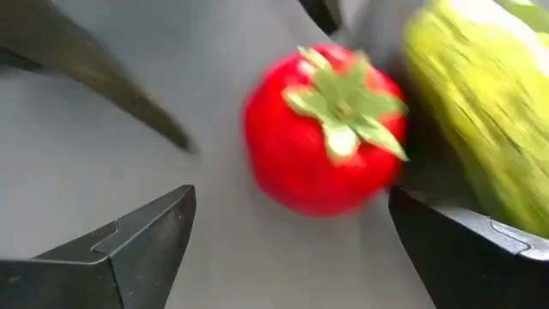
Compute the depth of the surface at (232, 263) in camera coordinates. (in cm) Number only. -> 14
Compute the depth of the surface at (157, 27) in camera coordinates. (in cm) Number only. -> 16
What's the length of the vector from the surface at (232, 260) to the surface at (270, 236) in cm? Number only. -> 2
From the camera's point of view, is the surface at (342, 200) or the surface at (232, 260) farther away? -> surface at (232, 260)
